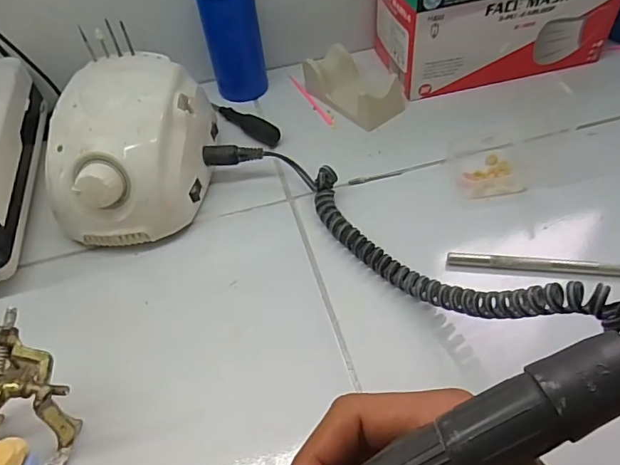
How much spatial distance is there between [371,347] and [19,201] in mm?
279

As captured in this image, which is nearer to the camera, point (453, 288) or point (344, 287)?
point (453, 288)

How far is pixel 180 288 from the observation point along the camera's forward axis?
350mm

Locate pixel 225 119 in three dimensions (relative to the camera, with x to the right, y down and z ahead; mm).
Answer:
(-78, -104, 464)

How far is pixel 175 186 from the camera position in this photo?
0.357 meters

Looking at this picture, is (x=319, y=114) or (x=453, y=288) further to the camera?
(x=319, y=114)

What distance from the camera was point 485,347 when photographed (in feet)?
0.924

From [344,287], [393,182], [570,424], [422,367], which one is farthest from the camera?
[393,182]

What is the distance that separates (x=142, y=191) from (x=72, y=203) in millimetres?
49

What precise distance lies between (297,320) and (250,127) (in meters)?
0.198

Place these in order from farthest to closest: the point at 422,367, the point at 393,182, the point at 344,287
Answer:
the point at 393,182 > the point at 344,287 > the point at 422,367

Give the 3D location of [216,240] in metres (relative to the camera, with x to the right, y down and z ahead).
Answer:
(-0.070, 0.006, 0.375)

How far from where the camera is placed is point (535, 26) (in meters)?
0.425

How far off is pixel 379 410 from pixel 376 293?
0.129 metres

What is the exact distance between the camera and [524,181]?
1.238 feet

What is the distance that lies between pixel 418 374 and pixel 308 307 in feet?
0.276

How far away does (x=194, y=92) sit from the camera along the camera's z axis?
1.304 ft

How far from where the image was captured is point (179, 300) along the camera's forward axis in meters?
0.343

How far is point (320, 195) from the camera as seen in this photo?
1.230 ft

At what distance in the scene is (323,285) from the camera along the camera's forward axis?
1.112 feet

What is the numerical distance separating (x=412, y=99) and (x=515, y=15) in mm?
107

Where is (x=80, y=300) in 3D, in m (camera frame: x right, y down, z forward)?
(-0.159, 0.047, 0.349)

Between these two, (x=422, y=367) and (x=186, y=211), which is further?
(x=186, y=211)
